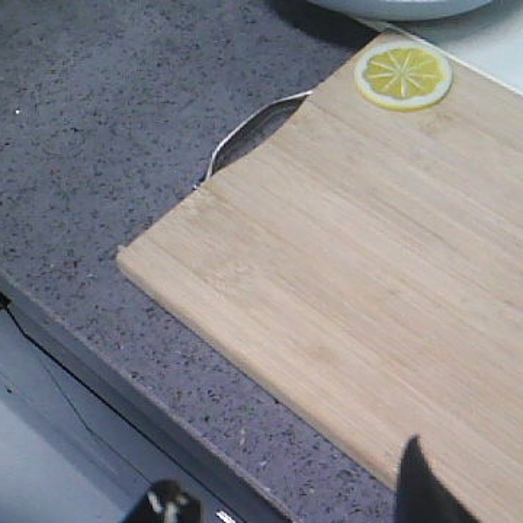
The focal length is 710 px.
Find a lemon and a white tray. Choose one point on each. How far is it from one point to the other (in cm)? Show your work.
Lemon: pixel (404, 76), depth ≈ 43.2 cm
White tray: pixel (517, 42), depth ≈ 47.1 cm
Gap across the image ≈ 8.8 cm
Depth gap = 47.1 − 43.2 = 3.9 cm
Total distance = √(gap across the image² + depth gap²) = √(8.8² + 3.9²) = 9.6 cm
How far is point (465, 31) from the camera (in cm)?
47.8
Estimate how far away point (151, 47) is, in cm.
47.9
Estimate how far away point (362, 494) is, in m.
0.325
